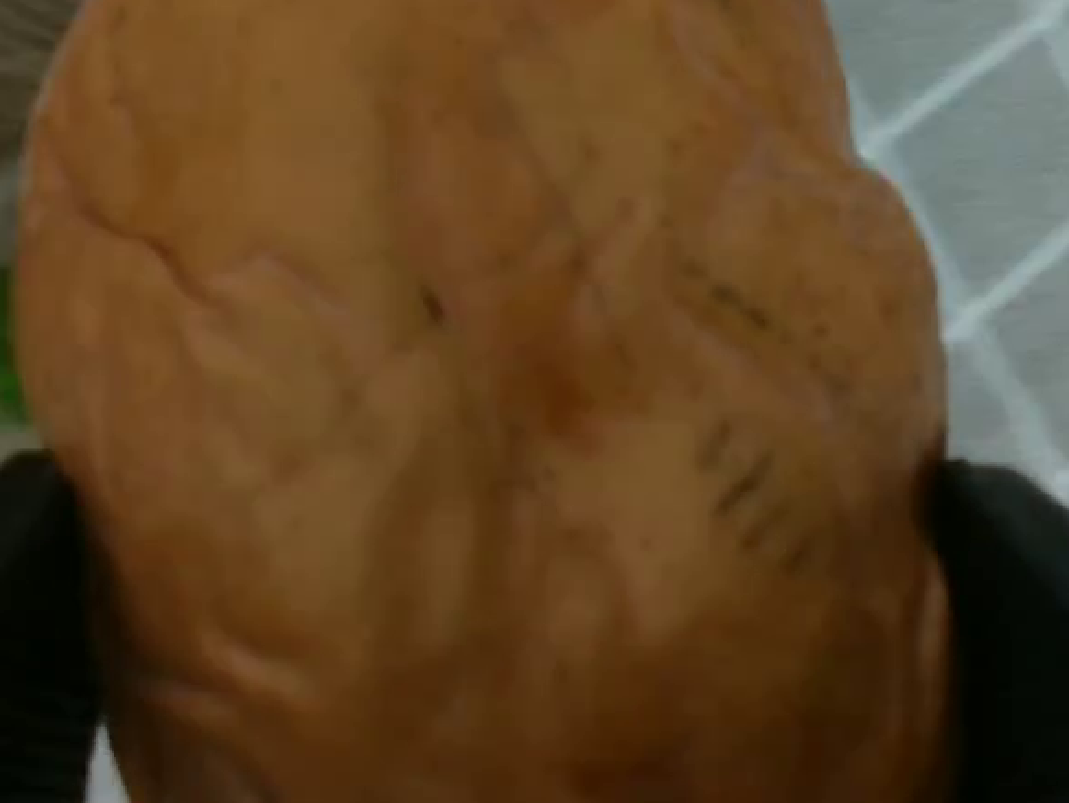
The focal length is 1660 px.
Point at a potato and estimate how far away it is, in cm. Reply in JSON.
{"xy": [470, 299], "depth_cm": 9.3}
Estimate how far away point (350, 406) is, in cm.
9.1
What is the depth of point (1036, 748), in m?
0.095
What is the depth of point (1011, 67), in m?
0.327
